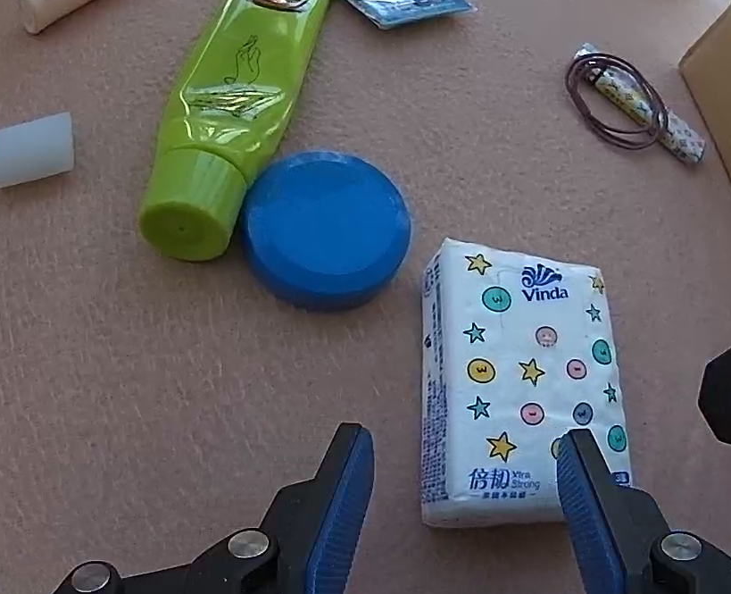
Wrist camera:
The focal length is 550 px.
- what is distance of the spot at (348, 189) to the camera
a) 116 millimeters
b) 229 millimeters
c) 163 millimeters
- c
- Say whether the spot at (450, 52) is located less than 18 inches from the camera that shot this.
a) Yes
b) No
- a
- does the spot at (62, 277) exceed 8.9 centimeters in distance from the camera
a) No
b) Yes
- b
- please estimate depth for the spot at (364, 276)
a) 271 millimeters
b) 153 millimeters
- b
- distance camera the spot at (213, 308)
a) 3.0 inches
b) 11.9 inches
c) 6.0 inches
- c
